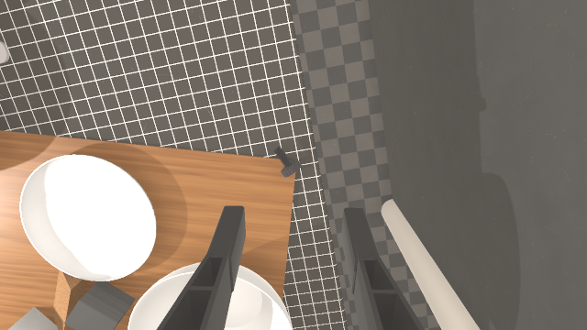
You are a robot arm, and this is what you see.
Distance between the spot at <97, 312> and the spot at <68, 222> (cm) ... 11.6
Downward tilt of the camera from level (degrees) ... 74
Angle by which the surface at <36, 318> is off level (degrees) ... 90
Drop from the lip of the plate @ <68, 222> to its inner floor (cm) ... 1.4
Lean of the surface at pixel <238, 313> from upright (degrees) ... 90
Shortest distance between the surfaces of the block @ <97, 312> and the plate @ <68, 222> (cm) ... 0.7
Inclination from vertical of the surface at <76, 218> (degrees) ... 90
